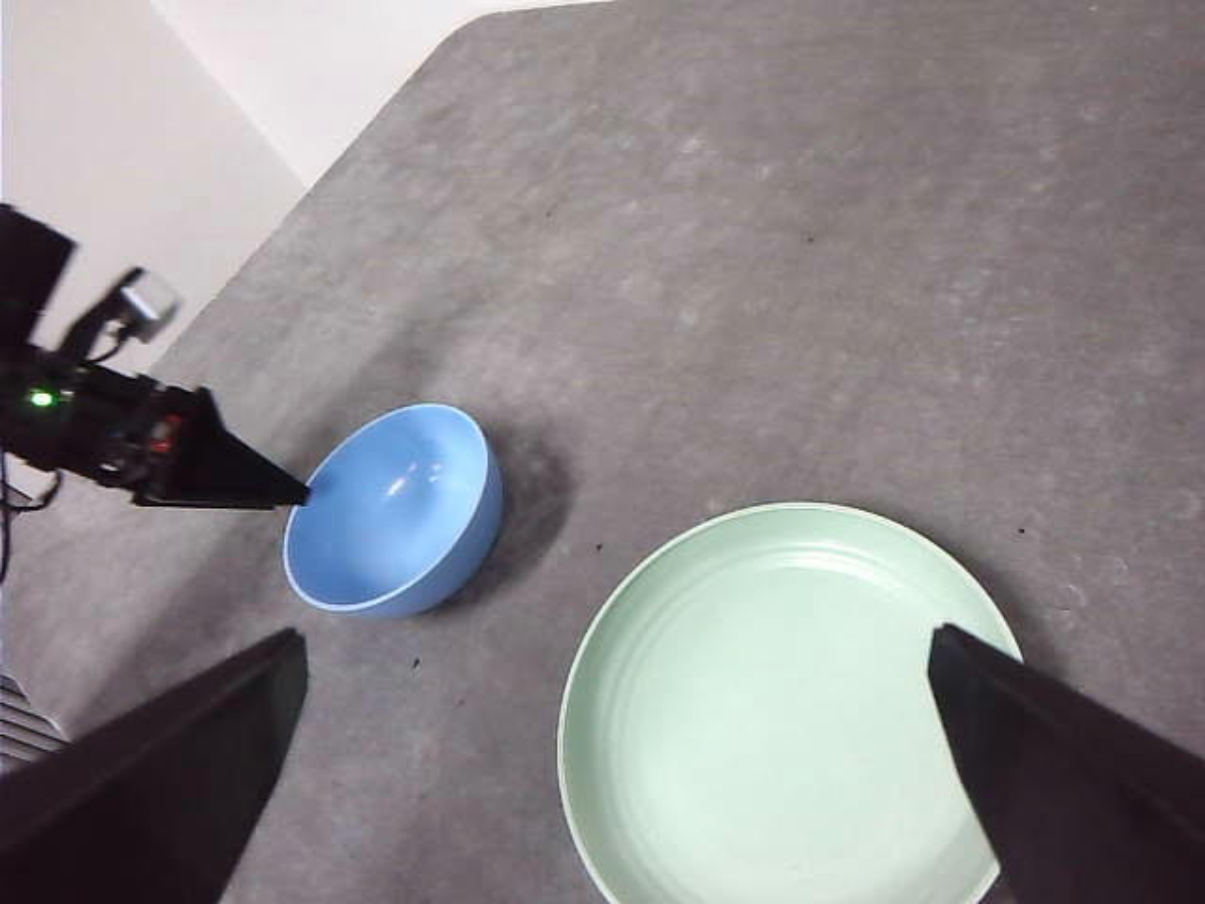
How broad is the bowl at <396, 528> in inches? 5.1 inches
